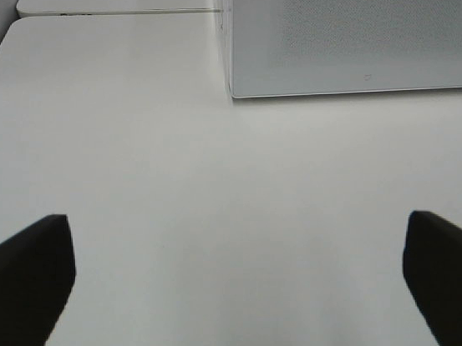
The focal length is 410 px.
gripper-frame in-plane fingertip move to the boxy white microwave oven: Right 8.3 centimetres / up 2.8 centimetres
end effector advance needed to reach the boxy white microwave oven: 34.3 centimetres
